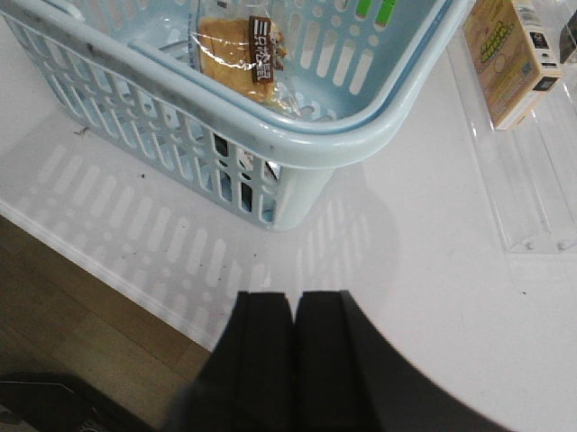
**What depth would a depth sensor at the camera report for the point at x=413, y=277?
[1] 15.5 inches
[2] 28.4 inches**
1

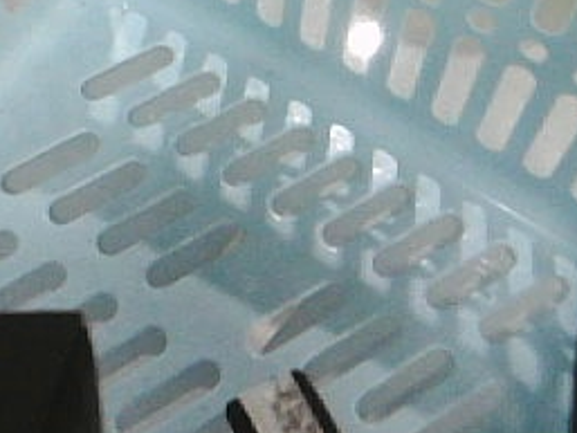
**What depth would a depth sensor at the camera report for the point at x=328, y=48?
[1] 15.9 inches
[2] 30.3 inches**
1

